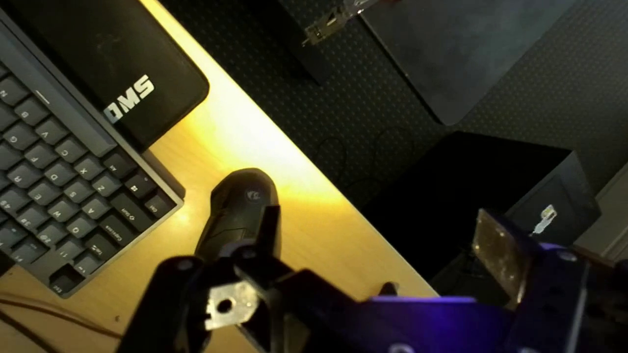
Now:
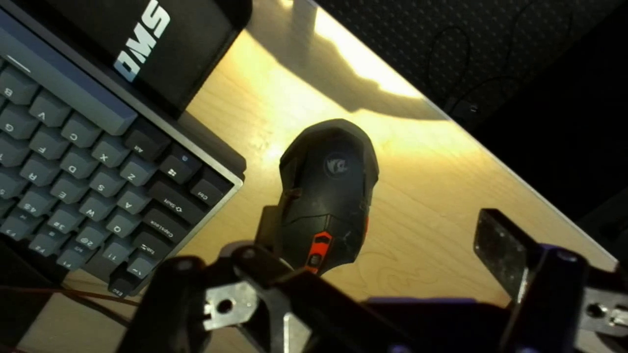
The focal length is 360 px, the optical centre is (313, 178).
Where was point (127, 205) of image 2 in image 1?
[90, 210]
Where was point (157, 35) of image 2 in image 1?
[141, 97]
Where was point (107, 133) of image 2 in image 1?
[92, 153]
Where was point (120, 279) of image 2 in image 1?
[63, 276]
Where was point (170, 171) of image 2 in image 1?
[133, 187]
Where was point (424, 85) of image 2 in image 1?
hidden
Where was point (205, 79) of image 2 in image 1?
[168, 129]
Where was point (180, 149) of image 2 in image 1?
[143, 173]
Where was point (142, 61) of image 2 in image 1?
[126, 111]
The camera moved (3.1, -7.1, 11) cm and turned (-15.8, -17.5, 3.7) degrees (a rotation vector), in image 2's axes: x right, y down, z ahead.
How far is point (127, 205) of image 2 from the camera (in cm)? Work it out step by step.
Same point in image 1: (90, 210)
Lens distortion: small
With the camera's turn undone = (90, 210) rotated by (15.8, 17.5, -3.7) degrees = (220, 121)
Disparity in x = 220 - 127 = 93 px
Pixels from centre = 220 - 313 = -93 px
Depth = (focal length * move right - pixels from centre * move ahead) / disparity = (360 * 3.1 - (-93) * 11) / 93 = (1116 - (-1023)) / 93 = 2139 / 93 = 23.0 cm
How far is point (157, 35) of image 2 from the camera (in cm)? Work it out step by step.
Same point in image 1: (141, 97)
Lens distortion: small
With the camera's turn undone = (141, 97) rotated by (15.8, 17.5, -3.7) degrees = (245, 5)
Disparity in x = 245 - 157 = 88 px
Pixels from centre = 245 - 313 = -68 px
Depth = (focal length * move right - pixels from centre * move ahead) / disparity = (360 * 3.1 - (-68) * 11) / 88 = (1116 - (-748)) / 88 = 1864 / 88 = 21.2 cm
